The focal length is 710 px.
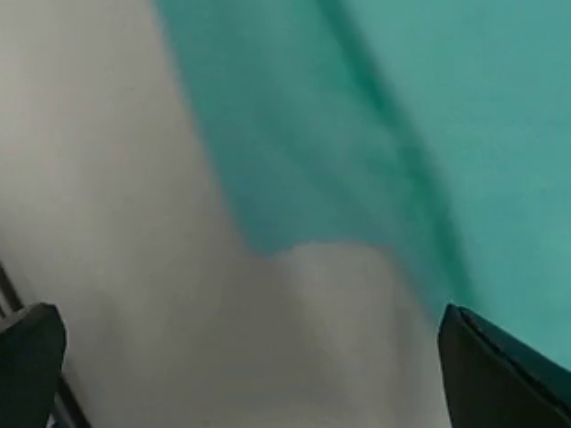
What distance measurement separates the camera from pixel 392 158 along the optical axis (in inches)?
7.62

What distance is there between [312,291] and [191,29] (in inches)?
3.16

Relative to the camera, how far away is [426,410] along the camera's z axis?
205 mm

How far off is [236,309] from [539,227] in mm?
88

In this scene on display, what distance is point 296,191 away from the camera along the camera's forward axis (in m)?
0.20

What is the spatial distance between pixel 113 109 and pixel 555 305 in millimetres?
135

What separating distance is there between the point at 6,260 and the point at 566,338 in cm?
16.7

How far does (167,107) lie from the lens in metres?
0.20

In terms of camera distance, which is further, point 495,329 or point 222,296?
point 222,296

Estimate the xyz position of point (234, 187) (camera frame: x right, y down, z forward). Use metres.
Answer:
(-0.014, -0.007, 0.202)

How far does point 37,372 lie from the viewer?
0.13m

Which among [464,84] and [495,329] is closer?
[495,329]

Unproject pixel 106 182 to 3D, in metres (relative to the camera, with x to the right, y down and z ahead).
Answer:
(-0.053, -0.009, 0.208)

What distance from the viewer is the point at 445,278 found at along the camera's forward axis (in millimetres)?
197

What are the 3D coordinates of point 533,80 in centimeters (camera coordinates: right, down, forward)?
(6.4, -3.4, 18.5)

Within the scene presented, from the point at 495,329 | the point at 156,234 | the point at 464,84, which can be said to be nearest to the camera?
the point at 495,329

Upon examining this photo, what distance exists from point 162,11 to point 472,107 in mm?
88

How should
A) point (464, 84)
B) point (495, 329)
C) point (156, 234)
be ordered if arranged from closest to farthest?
point (495, 329) → point (464, 84) → point (156, 234)

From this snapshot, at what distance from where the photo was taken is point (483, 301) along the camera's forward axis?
0.20 m

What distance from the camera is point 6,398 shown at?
118mm

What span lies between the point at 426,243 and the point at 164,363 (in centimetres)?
8.7

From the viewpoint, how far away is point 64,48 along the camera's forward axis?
0.666 ft

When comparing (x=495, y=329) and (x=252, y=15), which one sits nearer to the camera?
(x=495, y=329)
